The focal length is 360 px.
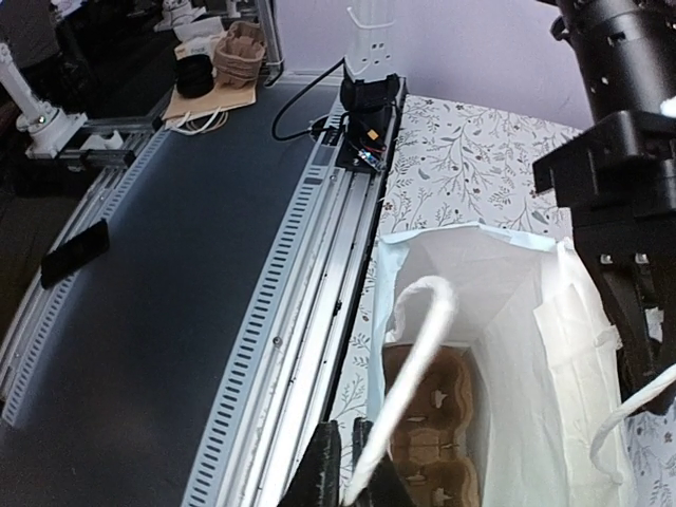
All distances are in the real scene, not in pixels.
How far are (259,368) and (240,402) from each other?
49mm

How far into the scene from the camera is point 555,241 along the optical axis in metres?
0.189

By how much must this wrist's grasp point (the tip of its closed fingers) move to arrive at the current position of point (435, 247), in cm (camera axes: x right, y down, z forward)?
(5.3, -5.4, 10.7)

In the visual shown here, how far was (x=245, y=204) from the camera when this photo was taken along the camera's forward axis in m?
0.555

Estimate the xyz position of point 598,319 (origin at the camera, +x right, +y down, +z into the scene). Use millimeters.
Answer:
(142, 38, 160)

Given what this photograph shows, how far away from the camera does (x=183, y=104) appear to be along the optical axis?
2.370 feet

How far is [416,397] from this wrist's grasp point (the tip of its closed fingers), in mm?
308

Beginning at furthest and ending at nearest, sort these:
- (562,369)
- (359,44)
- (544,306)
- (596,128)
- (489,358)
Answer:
1. (359,44)
2. (489,358)
3. (544,306)
4. (562,369)
5. (596,128)

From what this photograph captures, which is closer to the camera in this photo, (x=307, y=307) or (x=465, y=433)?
(x=465, y=433)

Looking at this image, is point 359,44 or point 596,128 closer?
point 596,128

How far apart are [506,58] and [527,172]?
0.876 feet

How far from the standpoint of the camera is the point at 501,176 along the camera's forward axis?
558 millimetres

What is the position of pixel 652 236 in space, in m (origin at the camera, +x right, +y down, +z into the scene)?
(0.103, -0.005, 0.088)

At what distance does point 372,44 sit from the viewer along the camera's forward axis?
0.419 metres

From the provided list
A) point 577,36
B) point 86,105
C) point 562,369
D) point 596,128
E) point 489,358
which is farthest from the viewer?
point 86,105

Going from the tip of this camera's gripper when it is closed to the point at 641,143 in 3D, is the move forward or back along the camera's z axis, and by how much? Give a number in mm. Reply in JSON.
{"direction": "back", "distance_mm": 25}

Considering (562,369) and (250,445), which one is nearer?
(562,369)

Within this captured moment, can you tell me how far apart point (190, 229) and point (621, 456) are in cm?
57.6

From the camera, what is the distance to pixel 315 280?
18.64 inches

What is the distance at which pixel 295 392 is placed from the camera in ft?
1.295

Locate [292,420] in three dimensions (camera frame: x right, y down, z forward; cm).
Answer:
(-5.4, 19.3, 37.6)

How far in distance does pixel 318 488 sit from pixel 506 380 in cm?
26.2

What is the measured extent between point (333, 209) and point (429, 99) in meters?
0.352

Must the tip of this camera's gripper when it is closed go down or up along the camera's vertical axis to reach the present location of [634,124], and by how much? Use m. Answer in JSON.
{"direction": "up", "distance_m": 0.086}

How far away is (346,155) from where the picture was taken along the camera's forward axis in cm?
58.4

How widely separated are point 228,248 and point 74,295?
0.289 meters

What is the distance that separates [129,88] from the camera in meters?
2.486
